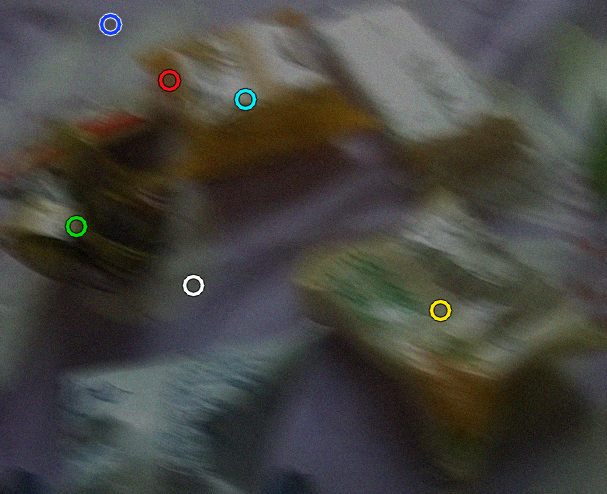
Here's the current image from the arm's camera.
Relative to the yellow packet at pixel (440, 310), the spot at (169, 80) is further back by 0.089 meters.
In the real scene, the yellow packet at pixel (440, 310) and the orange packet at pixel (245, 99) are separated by 0.113 meters, point to point.
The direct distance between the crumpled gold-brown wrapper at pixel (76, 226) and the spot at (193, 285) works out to 0.052 meters.
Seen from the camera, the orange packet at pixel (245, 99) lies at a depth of 0.206 meters.
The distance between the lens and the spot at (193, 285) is 0.199 meters.
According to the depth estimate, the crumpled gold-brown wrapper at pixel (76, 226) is 0.168 meters from the camera.
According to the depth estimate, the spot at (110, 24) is 0.313 meters from the camera.
